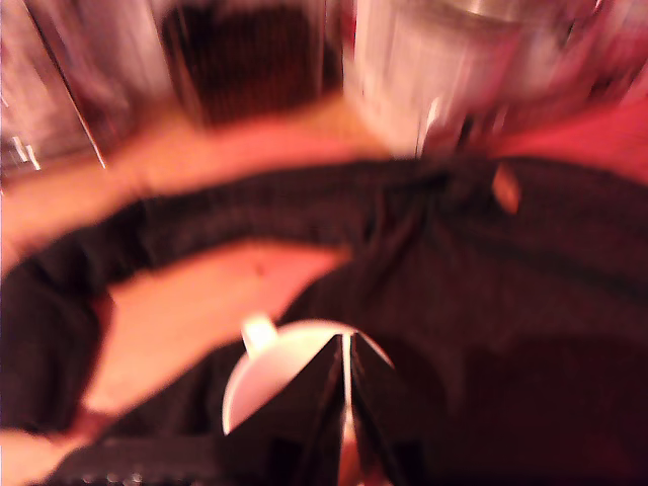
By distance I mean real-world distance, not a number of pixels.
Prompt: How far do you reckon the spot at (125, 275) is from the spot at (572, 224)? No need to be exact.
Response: 344 mm

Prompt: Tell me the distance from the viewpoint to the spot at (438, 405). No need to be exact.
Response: 285 mm

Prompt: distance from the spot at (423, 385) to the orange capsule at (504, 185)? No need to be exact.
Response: 164 mm

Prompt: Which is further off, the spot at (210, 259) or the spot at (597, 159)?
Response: the spot at (597, 159)

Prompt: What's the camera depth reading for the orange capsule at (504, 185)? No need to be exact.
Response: 350 mm

